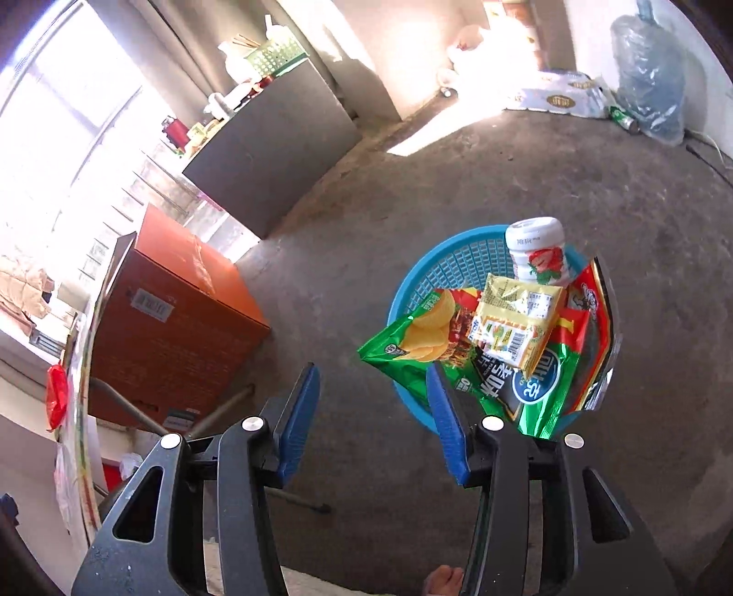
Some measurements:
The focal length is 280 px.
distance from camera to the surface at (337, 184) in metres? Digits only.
0.891
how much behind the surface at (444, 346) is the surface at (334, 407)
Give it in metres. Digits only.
0.262
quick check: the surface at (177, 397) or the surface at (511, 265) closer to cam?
surface at (511, 265)
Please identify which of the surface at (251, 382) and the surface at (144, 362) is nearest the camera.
surface at (144, 362)
